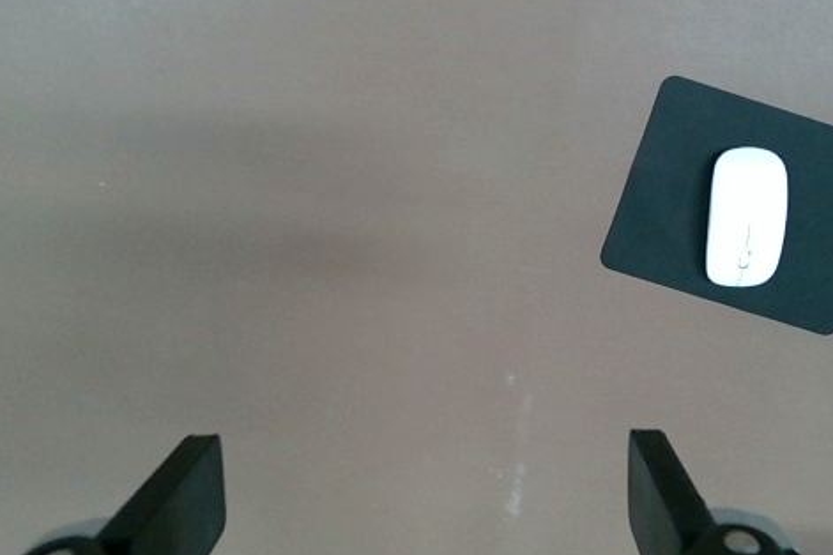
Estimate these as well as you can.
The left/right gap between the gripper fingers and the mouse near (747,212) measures 21.8 centimetres to the right.
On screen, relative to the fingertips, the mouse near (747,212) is higher.
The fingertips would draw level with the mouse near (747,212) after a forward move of 35.8 centimetres.
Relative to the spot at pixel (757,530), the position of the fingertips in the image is higher.
